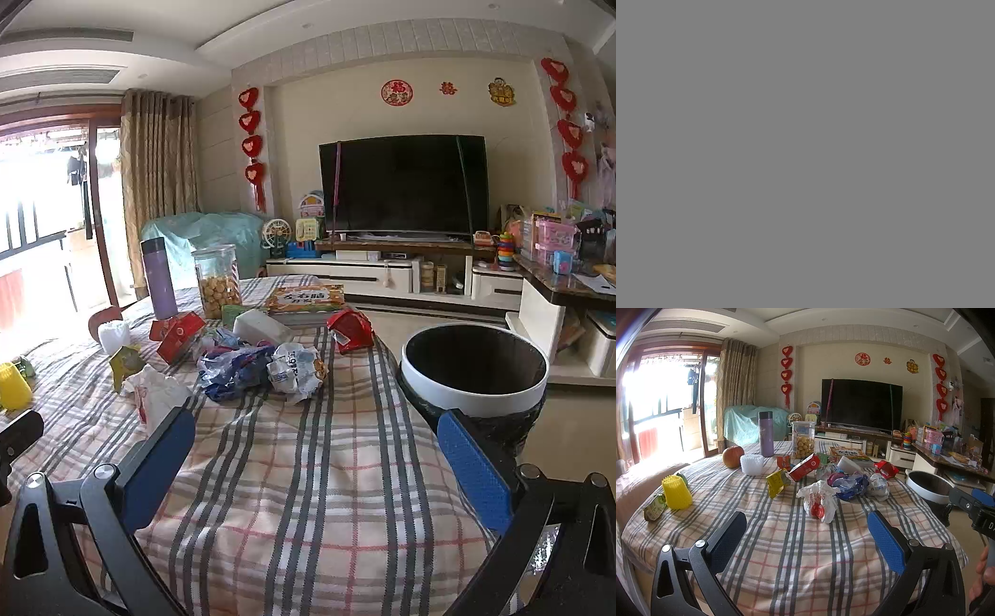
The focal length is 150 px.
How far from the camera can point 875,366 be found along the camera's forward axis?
5.426 ft

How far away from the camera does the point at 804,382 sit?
2.189 m

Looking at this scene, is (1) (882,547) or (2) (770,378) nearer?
(1) (882,547)

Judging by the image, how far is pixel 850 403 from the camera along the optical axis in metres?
1.855

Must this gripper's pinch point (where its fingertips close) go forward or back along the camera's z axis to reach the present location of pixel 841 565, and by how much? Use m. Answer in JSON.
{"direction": "forward", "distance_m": 0.042}

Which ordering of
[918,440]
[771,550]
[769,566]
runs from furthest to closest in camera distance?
[918,440], [771,550], [769,566]

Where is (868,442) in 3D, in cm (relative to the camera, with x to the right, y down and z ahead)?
(82.6, -38.9, 187.4)

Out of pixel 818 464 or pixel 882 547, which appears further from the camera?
pixel 818 464

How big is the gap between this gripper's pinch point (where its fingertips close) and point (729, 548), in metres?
0.078

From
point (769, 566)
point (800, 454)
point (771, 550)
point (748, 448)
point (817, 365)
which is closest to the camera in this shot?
point (769, 566)

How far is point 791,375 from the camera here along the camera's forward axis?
6.941 feet

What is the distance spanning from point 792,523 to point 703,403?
2558 millimetres

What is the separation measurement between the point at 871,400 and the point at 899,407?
415mm

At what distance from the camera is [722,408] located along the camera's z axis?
1.952 metres

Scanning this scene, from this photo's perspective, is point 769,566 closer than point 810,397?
Yes

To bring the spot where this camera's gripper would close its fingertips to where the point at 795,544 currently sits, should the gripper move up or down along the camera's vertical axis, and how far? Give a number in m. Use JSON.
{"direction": "down", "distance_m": 0.086}

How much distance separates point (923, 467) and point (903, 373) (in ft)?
4.999

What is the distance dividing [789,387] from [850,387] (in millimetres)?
1039

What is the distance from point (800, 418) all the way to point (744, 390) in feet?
4.296

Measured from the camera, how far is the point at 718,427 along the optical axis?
2.039 meters

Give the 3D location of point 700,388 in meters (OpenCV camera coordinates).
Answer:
(-1.749, -1.327, 1.612)

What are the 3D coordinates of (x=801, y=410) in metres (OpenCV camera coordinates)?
(-0.108, -1.048, 2.386)

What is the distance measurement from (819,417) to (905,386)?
150.8 centimetres

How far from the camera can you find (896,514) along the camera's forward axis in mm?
267

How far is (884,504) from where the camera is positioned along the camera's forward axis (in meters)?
0.312

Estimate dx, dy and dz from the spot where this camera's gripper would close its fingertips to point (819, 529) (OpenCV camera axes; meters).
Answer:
(0.021, 0.073, 0.121)

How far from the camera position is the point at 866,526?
246 mm
